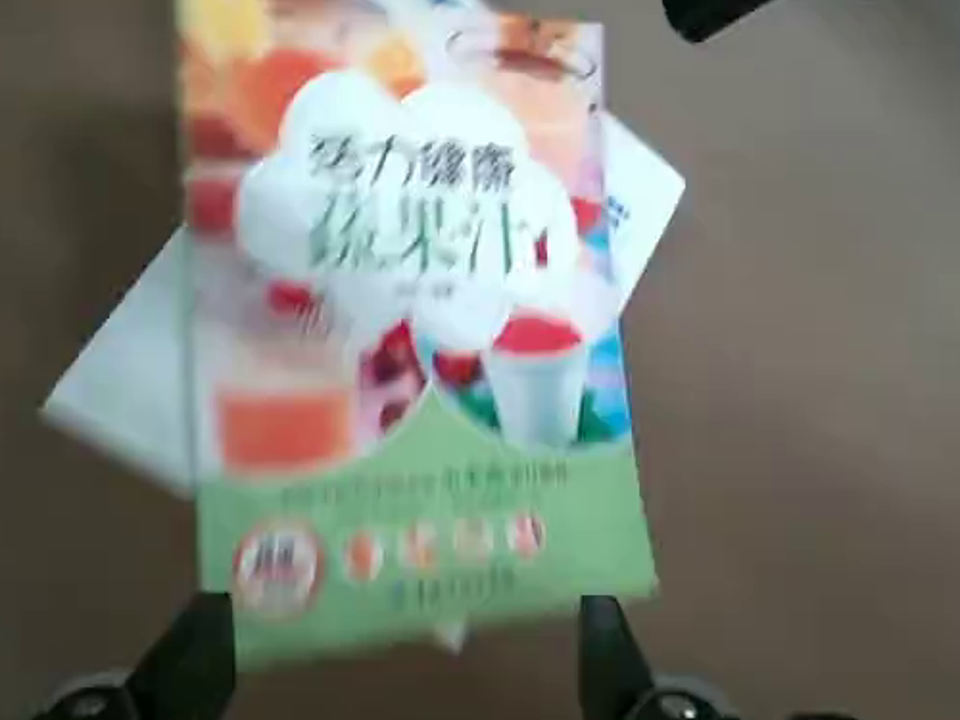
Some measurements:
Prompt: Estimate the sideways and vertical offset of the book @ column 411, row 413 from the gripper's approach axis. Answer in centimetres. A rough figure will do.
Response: left 1; up 2

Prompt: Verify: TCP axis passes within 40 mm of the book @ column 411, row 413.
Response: yes

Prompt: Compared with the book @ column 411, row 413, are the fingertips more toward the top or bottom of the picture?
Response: bottom

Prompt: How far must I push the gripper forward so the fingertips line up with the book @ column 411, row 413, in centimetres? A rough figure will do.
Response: 13

